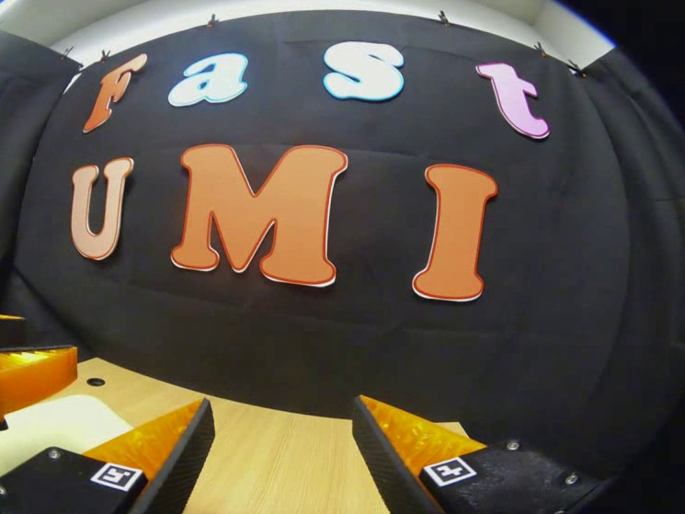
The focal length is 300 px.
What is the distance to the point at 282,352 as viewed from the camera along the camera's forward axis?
578 mm

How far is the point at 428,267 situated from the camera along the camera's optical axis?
0.551 metres

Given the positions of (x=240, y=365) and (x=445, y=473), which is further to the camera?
(x=240, y=365)

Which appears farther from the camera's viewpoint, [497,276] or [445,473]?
[497,276]

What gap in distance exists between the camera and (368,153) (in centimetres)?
54.0

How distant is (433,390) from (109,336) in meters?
0.844

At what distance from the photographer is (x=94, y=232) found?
555 millimetres

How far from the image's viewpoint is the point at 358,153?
54.0cm

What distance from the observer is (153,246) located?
55.9 cm

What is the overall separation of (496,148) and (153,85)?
859 millimetres

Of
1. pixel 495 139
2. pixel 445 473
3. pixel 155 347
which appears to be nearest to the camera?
pixel 445 473

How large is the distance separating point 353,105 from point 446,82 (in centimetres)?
23.8

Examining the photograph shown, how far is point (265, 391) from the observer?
1.951ft

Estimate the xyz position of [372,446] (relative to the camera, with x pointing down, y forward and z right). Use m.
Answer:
(0.095, 0.107, 0.019)

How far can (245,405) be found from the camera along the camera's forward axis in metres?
0.610

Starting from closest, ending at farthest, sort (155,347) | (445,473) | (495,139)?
(445,473), (495,139), (155,347)

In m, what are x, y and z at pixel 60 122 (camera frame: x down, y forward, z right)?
(-0.566, 0.543, -0.907)

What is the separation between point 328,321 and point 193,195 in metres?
0.407

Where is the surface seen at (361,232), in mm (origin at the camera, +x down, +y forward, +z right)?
(-52, 548, 37)

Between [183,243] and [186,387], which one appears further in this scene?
[186,387]

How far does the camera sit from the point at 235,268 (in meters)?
0.555

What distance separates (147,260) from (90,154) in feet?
1.401

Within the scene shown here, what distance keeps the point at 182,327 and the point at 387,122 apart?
2.206 feet
